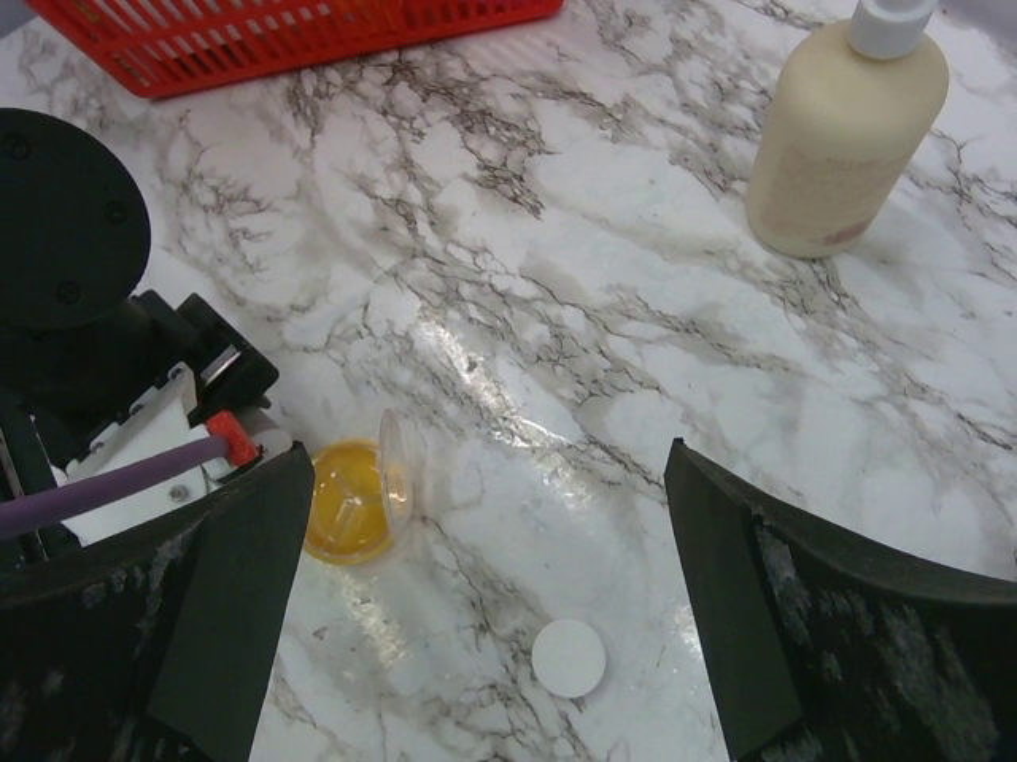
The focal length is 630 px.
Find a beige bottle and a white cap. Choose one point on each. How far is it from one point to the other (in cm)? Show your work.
Beige bottle: at (860, 96), depth ≈ 28.7 cm
White cap: at (887, 27), depth ≈ 26.6 cm
Difference across the image ≈ 2.0 cm
Depth difference = 28.7 - 26.6 = 2.1 cm
Distance = √(difference across the image² + depth difference²) = √(2.0² + 2.1²) = 2.9 cm
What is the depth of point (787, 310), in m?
0.383
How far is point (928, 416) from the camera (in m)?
0.347
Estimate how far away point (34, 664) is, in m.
0.063
